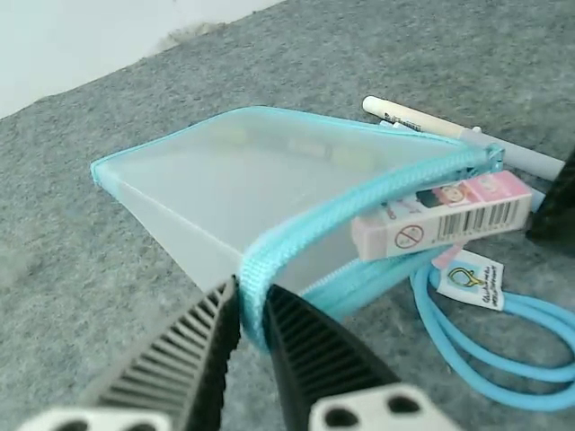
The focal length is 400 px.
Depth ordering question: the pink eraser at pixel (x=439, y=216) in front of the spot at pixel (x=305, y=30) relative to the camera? Yep.
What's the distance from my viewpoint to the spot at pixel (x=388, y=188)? Close to 13 cm.
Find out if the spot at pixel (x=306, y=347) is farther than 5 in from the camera Nope.
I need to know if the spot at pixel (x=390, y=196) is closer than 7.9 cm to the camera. Nope.
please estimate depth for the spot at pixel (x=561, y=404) Somewhere near 15 cm.
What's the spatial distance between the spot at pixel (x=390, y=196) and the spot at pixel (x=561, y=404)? Best guess: 11 cm.
